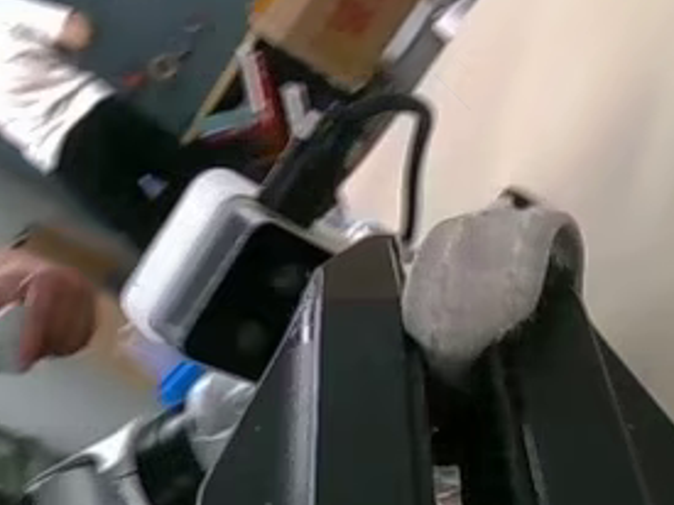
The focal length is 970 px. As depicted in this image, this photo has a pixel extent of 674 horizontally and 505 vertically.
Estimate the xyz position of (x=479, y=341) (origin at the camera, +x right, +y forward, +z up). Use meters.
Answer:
(0.011, 0.073, -0.007)

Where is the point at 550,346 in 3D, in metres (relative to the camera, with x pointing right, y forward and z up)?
(0.016, 0.072, -0.007)

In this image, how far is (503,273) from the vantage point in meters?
0.074

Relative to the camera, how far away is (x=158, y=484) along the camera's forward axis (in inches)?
15.32

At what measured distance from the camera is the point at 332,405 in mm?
67

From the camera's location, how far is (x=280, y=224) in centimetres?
26.1

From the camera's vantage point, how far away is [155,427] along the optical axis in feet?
1.316

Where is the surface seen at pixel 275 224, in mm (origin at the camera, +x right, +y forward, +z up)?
(-16, 259, 8)

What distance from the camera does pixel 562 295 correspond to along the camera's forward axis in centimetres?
7.6

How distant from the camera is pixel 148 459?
0.393m

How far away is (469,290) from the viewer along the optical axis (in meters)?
0.074

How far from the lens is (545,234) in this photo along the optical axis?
78 mm
